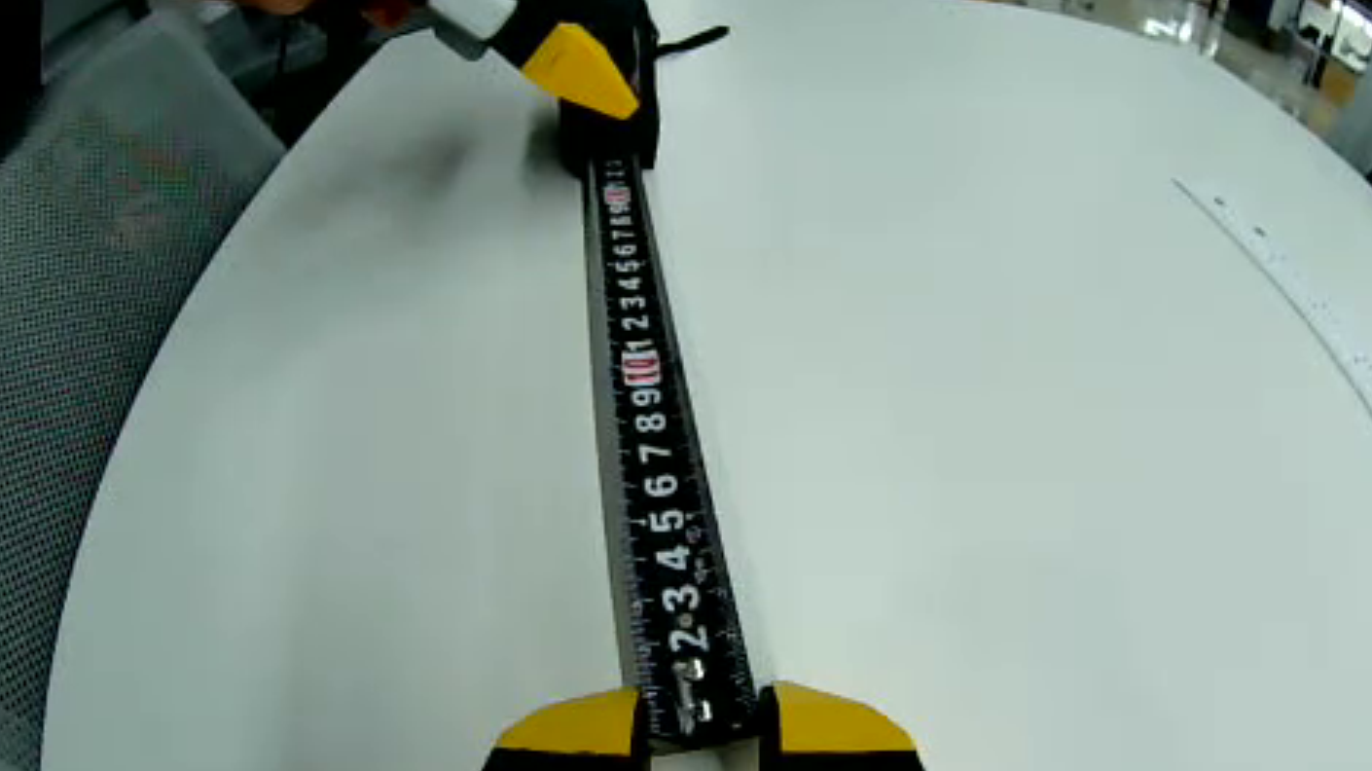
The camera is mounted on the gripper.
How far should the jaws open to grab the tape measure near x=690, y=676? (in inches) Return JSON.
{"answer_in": 1.0}
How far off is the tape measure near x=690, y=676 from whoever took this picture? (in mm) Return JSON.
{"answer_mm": 113}
